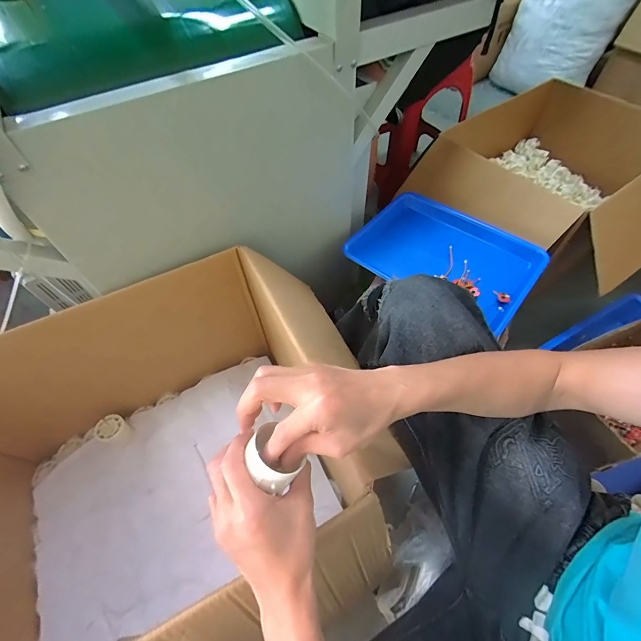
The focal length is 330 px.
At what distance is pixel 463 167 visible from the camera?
2.751ft

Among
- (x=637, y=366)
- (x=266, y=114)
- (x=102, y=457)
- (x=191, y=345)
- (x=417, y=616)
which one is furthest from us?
(x=191, y=345)

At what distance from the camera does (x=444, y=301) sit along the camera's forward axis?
42.8 centimetres

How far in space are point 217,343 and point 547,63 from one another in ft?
6.26

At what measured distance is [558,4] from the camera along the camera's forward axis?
1.38 m

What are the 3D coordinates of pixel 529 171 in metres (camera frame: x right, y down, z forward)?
(0.680, -0.484, 1.081)

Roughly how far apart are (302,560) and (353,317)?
393 mm

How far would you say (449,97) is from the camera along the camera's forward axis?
5.053 feet

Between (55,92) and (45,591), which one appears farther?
(45,591)

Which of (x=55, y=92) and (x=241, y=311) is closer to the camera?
(x=55, y=92)

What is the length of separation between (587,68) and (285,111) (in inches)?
73.05

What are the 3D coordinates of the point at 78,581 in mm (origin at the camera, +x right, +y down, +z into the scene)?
(-417, 450, 573)

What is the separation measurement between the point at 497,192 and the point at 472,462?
0.73 m

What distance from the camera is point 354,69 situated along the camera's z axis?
49.1cm

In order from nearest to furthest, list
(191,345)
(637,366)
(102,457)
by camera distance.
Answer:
(637,366) < (102,457) < (191,345)

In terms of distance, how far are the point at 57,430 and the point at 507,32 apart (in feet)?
7.48

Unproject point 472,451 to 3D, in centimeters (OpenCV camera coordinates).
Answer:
(18.4, 15.9, 40.3)

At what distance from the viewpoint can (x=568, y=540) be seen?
0.36 meters

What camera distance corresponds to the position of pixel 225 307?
0.81 metres

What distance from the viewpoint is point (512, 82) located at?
164.7 centimetres

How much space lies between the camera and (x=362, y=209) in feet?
2.50

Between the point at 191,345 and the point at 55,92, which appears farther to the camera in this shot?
the point at 191,345

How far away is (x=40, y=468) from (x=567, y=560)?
0.91 meters
